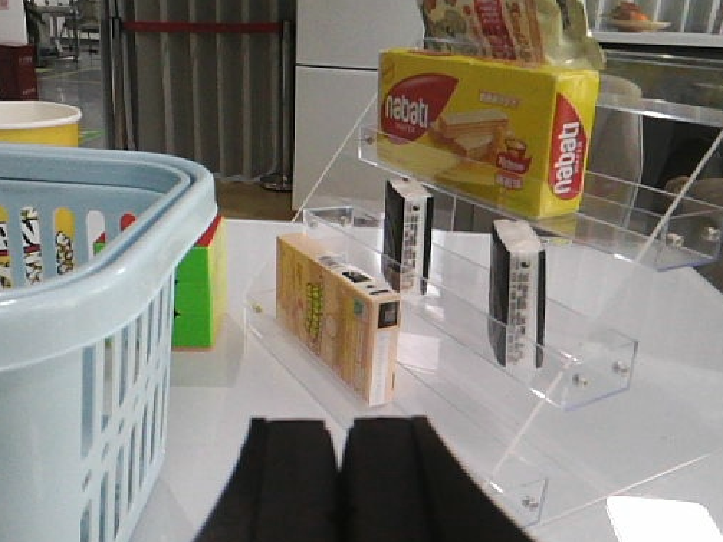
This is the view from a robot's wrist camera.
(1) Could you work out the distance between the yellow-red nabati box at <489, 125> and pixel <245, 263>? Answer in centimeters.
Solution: 36.1 cm
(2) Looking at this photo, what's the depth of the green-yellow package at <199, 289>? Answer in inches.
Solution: 21.9 in
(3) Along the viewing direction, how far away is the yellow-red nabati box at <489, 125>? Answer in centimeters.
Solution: 48.5 cm
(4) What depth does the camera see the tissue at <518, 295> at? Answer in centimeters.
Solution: 40.3 cm
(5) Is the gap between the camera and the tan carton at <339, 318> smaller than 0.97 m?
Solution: yes
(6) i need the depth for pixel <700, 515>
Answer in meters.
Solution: 0.424 m
